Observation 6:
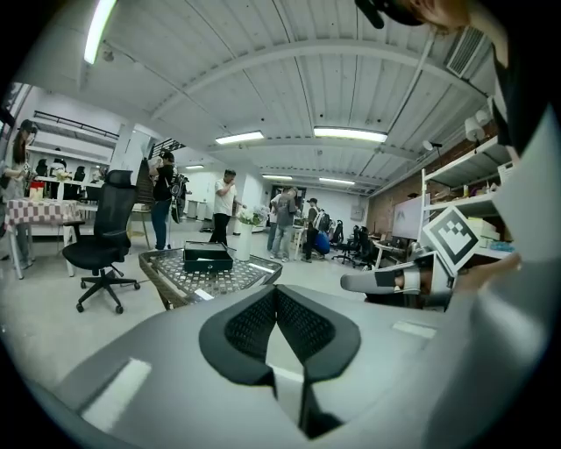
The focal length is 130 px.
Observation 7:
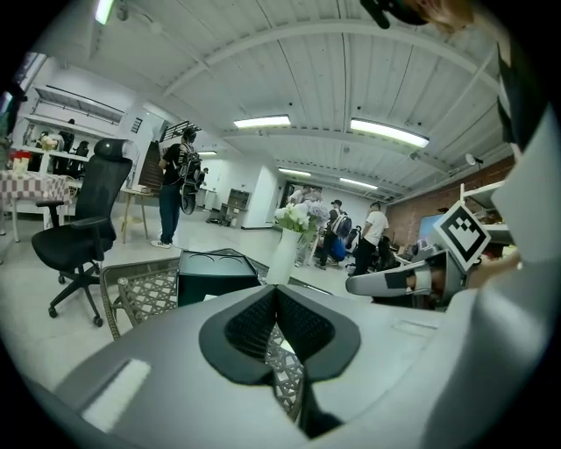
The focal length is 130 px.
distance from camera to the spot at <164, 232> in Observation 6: 190 cm.
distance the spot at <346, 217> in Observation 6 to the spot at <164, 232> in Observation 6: 551 cm.
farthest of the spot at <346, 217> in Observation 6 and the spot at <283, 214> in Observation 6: The spot at <346, 217> in Observation 6.
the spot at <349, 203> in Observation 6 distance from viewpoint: 478 cm.
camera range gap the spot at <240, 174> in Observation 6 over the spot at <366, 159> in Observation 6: 177 cm.
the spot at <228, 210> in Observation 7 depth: 437 cm.
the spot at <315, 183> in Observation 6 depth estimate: 491 cm.
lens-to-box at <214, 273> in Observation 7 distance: 35 cm.
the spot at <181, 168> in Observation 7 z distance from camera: 135 cm.
